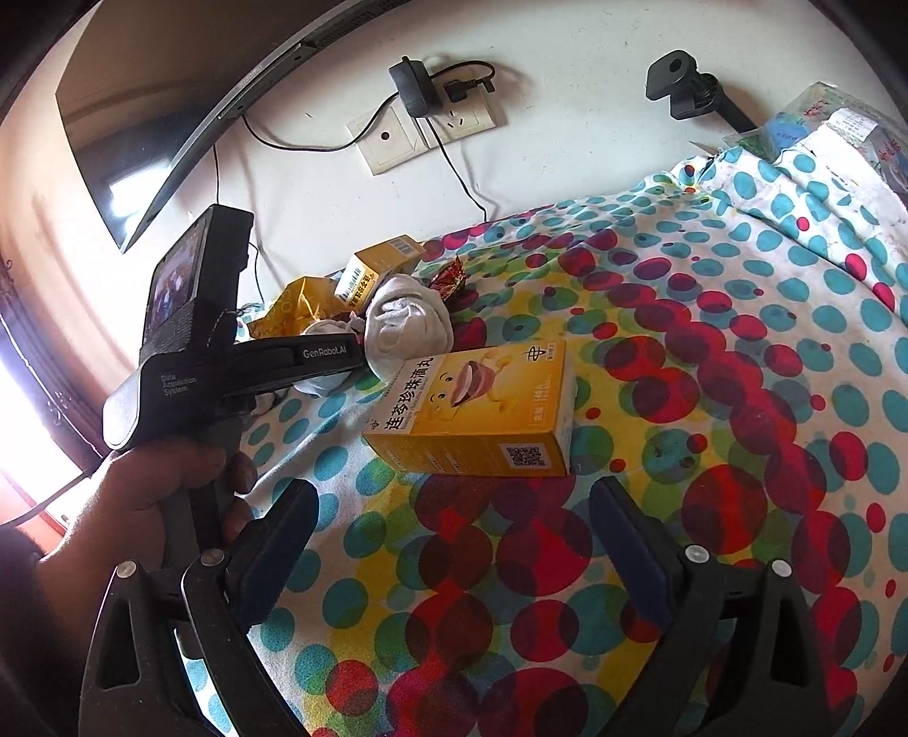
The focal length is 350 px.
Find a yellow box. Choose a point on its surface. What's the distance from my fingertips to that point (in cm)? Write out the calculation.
Where the fingertips would meet: pixel (455, 481), depth: about 12.9 cm
Yellow box: pixel (477, 417), depth: about 13.2 cm
Ahead = object depth - fingertip depth = 13.2 - 12.9 = 0.3 cm
Right of the fingertips: about 0.8 cm
Down from the fingertips: about -2.4 cm
Straight-line distance = sqrt(ahead^2 + right^2 + down^2) = sqrt(0.3^2 + 0.8^2 + (-2.4)^2) = 2.5 cm
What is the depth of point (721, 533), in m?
0.083
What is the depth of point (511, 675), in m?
0.081
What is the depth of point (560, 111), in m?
0.293
